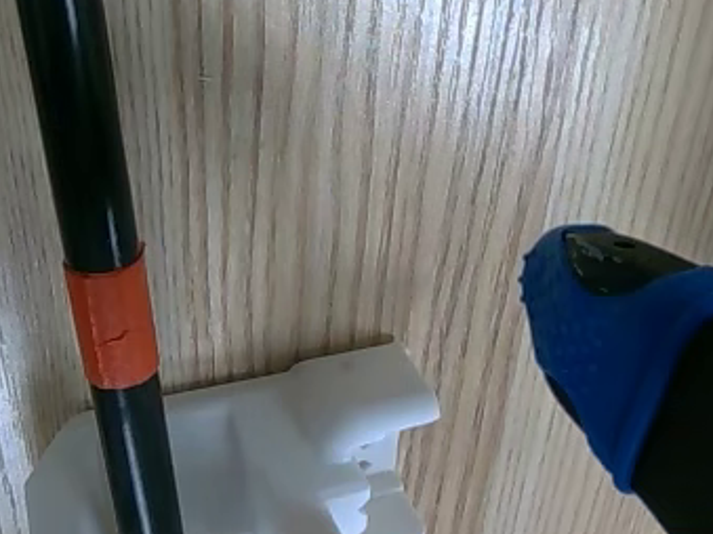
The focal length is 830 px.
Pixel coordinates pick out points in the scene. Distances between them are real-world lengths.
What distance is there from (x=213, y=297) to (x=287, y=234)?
2.0 cm

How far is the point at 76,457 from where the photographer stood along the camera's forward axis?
0.159m

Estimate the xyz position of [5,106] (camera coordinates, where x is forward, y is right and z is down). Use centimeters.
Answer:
(13.0, -5.8, -2.6)

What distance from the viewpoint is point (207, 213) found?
0.155m

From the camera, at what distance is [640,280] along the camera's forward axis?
9.2 cm

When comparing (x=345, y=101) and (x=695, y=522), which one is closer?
(x=695, y=522)

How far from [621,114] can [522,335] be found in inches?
2.28

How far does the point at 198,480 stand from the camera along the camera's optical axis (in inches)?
6.61

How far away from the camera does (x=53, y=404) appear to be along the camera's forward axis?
165 millimetres

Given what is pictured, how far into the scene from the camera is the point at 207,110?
0.144m

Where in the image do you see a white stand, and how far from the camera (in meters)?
[247, 461], 0.167 meters

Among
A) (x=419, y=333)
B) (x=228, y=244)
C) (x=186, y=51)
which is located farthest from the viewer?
(x=419, y=333)

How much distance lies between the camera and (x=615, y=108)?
17.8 cm

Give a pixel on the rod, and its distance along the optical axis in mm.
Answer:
(66, 104), 107 mm

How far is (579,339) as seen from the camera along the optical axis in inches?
4.02

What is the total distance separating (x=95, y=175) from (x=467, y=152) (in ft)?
0.273

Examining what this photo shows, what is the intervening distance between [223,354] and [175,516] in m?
0.037

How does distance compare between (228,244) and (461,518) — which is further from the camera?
(461,518)

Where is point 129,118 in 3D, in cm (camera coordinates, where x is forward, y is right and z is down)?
(13.9, -3.9, -2.6)
